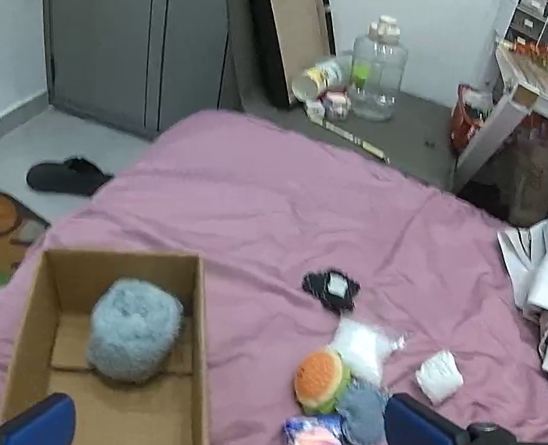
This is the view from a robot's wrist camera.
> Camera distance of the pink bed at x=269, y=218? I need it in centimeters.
That's 62.9 centimeters.
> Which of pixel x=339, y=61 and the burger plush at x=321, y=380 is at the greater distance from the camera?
Pixel x=339, y=61 is the farther one.
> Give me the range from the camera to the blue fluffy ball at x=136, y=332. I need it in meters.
0.383 meters.
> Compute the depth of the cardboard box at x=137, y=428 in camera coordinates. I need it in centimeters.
Roughly 38.1 centimeters.
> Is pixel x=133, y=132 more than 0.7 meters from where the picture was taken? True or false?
True.
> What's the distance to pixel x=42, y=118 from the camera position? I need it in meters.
The depth is 1.589 meters.
